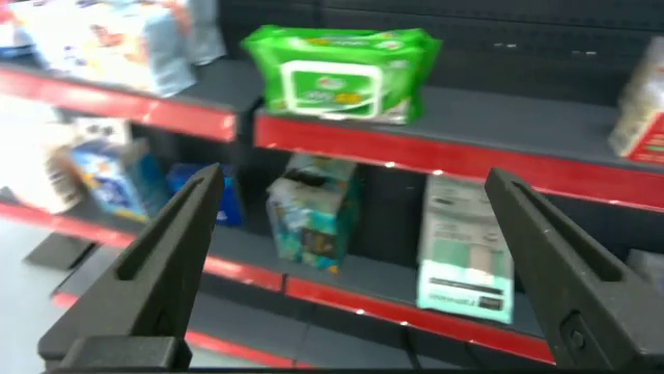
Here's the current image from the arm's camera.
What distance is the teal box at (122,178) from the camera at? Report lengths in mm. 804 millimetres
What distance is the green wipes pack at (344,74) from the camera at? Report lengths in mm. 388 millimetres
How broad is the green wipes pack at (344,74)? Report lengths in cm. 10.5 centimetres
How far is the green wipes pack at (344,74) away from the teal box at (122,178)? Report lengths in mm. 666 millimetres
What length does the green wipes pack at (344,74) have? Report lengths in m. 0.196 metres
